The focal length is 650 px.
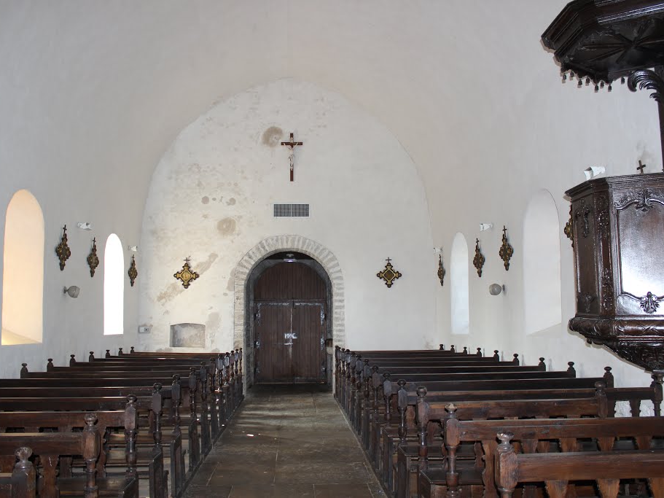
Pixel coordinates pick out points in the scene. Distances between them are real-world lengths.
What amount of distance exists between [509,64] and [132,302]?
311 inches

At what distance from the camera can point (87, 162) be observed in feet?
31.9

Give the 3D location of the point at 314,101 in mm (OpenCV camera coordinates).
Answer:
(-351, -2943, 13011)

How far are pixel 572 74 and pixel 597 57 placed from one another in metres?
0.47

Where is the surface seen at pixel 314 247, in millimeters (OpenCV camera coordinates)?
(-346, -29, 12831)

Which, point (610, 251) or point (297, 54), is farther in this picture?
point (297, 54)

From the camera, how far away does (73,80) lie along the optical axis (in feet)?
27.4

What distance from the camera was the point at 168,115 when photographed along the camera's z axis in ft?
38.9

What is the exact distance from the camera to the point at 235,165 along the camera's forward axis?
12.9 meters

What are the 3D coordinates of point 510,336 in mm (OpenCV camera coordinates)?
(2499, 1225, 9180)

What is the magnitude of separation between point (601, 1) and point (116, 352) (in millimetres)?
9732

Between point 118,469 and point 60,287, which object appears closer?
point 118,469

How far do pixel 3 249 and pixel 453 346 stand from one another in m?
7.22

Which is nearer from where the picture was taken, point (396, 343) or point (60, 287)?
point (60, 287)

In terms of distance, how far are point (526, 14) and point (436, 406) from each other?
15.0ft

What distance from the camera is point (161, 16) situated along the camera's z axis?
352 inches

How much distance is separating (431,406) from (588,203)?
1.79 meters

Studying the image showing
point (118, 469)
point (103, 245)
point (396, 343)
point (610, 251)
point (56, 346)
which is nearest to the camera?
point (610, 251)

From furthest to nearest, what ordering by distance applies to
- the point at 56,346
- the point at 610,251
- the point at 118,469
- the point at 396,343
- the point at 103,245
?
the point at 396,343 > the point at 103,245 > the point at 56,346 > the point at 118,469 > the point at 610,251

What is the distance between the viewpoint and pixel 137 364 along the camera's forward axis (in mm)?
8922

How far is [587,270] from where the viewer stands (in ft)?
15.1

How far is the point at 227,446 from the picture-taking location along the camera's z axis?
25.9 ft

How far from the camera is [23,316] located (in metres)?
8.36
